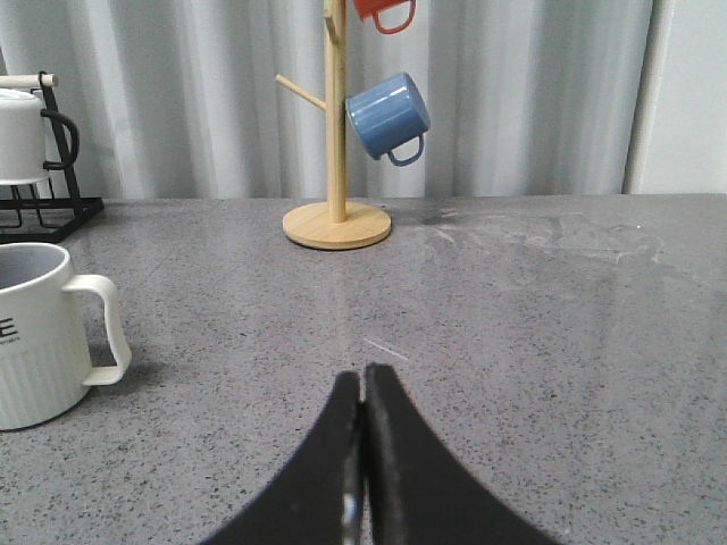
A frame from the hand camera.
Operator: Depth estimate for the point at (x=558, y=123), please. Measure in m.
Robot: 0.751
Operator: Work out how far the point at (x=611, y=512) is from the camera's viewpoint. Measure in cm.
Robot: 28.3
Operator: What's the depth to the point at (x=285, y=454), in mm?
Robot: 324
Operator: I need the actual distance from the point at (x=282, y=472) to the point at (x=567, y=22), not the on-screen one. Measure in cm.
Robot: 75.0
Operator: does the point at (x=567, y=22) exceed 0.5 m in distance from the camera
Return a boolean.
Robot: True
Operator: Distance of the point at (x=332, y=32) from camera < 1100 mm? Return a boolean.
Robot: True
